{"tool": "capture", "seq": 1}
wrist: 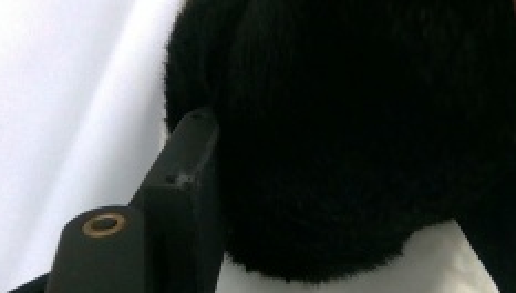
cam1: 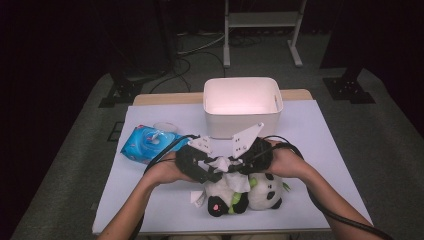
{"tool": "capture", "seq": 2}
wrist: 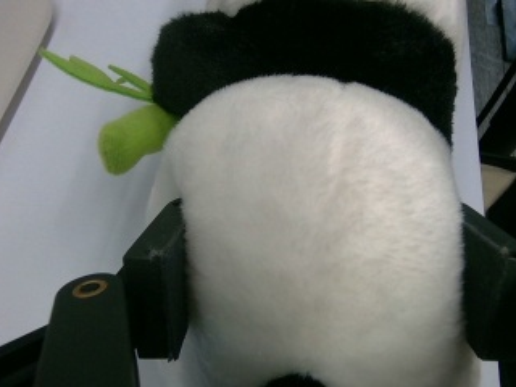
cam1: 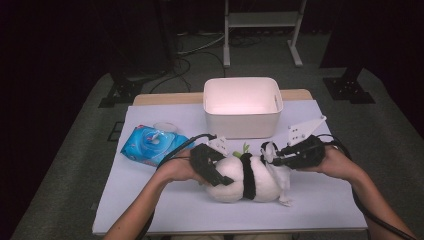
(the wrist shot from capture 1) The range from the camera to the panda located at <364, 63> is 6.9 cm.
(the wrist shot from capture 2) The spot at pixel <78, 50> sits 25.3 cm from the camera.
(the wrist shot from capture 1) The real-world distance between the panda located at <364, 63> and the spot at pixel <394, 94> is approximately 0.7 cm.
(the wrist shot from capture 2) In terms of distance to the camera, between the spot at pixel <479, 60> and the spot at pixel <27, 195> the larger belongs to the spot at pixel <479, 60>.
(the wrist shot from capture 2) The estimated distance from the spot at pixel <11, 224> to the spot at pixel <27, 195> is 1.8 cm.
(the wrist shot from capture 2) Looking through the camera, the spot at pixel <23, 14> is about 22.8 cm away.
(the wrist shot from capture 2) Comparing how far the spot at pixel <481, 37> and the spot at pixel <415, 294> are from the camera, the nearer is the spot at pixel <415, 294>.
